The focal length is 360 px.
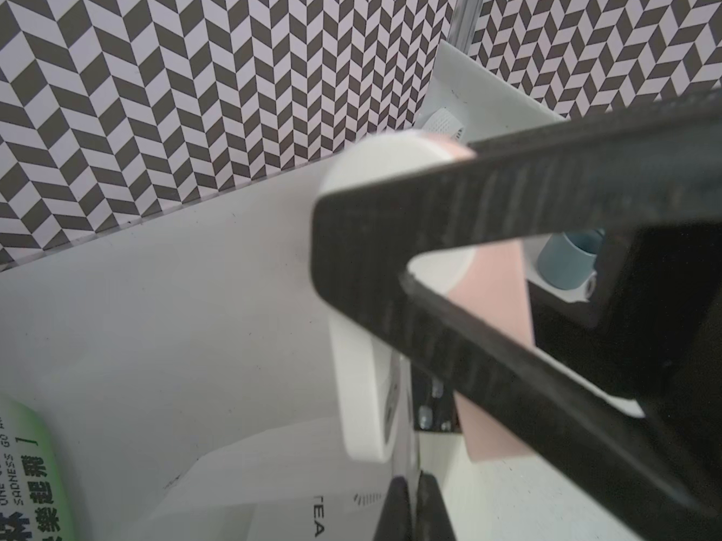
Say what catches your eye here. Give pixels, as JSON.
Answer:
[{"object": "bag", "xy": [281, 539]}, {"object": "pinkish-white stapler", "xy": [359, 383]}]

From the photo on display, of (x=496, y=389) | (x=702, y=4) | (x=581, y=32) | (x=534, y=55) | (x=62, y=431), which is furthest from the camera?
(x=534, y=55)

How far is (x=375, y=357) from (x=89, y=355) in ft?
1.29

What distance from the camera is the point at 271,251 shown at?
47.5 centimetres

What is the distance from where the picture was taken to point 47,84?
36.2 centimetres

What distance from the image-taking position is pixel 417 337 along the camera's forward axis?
2.44 inches

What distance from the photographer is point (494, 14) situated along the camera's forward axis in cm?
59.9

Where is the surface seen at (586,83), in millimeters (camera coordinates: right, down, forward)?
(346, -268, 533)

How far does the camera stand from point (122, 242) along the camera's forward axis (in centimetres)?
45.3

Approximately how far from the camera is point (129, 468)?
31.4 cm

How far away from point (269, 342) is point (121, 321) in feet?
0.48

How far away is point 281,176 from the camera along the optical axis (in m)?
0.57

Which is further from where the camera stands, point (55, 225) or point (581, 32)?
point (581, 32)

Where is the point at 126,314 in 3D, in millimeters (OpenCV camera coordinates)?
(-238, 44, 398)

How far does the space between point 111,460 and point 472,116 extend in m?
0.39

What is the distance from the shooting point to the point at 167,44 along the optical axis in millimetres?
398

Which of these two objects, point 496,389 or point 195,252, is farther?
point 195,252

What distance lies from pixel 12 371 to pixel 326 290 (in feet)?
1.38
